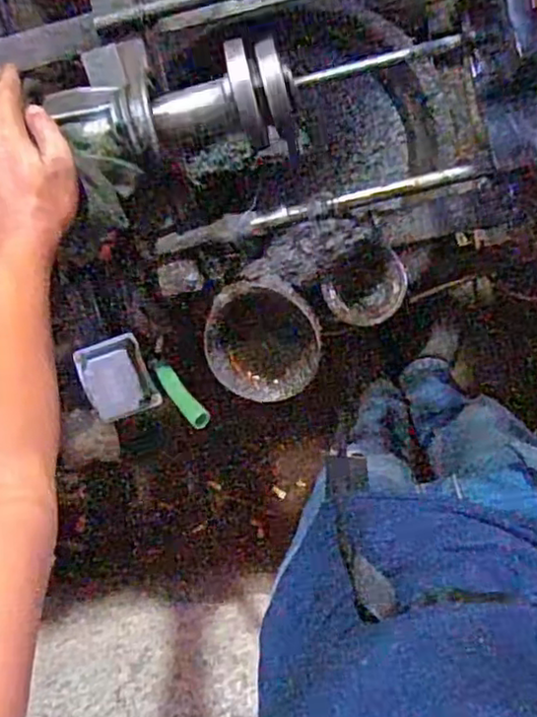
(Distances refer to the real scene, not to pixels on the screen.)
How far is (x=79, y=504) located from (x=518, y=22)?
1173 millimetres

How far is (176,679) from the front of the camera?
1.042 m

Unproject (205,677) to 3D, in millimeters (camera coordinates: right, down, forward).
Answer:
(-98, 494, 1022)

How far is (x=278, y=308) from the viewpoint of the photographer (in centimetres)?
65.5

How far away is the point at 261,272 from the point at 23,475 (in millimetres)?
355

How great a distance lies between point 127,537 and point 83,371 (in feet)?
2.524

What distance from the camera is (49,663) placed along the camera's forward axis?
1.150 metres

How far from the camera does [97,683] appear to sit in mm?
1073

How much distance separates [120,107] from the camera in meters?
0.525

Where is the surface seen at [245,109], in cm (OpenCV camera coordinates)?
(-1.8, -19.9, 51.2)

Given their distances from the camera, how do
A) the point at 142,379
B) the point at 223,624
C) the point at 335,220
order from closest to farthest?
the point at 335,220, the point at 142,379, the point at 223,624

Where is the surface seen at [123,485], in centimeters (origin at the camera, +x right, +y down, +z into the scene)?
(-30.2, 26.5, 135.7)

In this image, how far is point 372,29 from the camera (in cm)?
65.1

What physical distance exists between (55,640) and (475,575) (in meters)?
0.987

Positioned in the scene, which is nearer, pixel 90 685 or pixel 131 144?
pixel 131 144

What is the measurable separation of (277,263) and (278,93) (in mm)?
161

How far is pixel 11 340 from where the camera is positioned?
1.224 feet

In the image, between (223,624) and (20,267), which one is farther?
(223,624)

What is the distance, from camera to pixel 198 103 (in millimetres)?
543

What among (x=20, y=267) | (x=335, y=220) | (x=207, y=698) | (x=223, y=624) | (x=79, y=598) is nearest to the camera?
(x=20, y=267)

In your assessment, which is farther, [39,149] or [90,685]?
[90,685]

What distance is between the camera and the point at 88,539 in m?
1.338

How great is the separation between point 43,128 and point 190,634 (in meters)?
0.931
